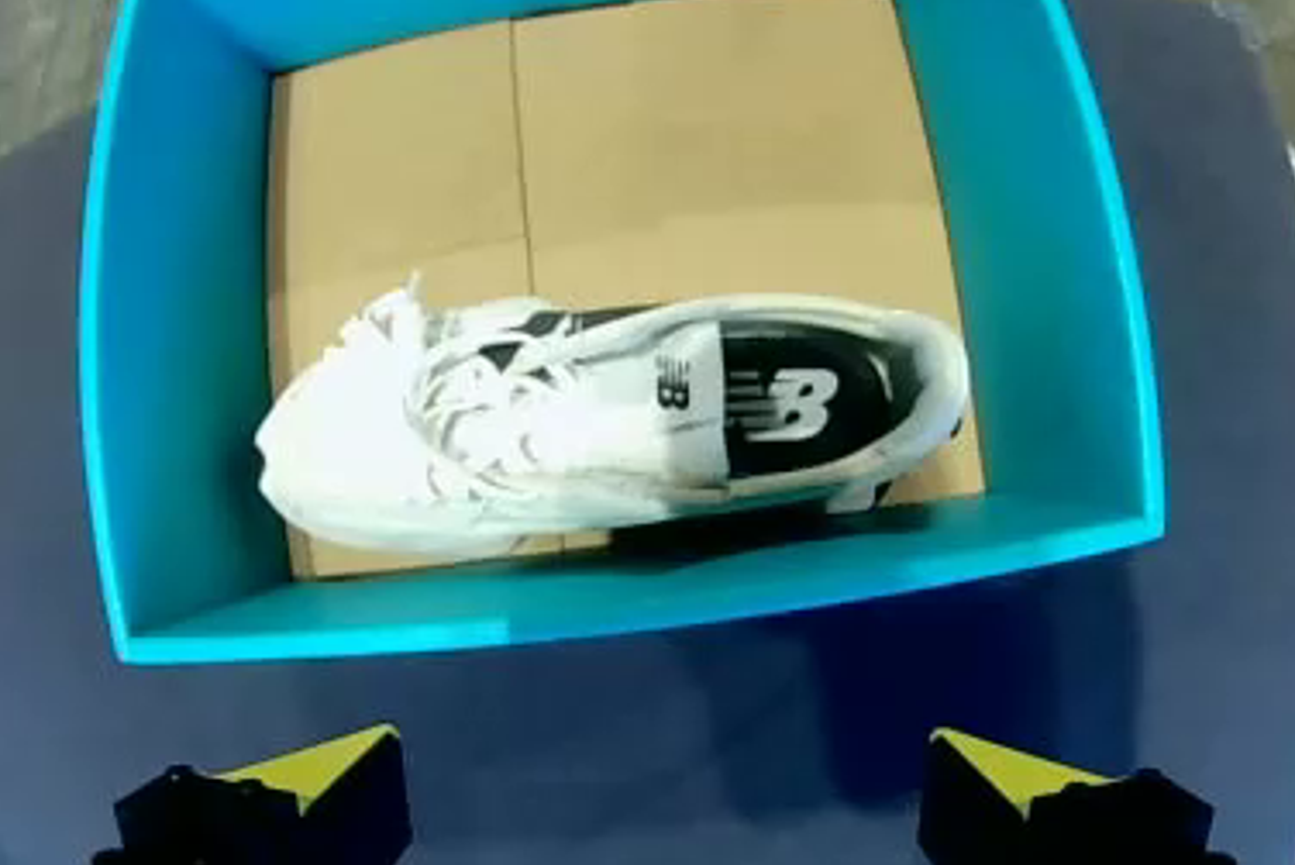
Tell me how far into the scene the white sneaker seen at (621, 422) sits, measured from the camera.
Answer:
23.7 centimeters
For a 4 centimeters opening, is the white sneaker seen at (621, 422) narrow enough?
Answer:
nope
